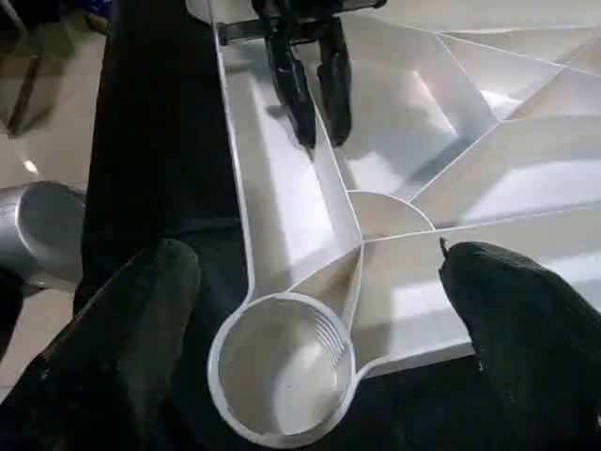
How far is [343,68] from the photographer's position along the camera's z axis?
261 mm

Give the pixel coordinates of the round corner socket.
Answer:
[283,366]
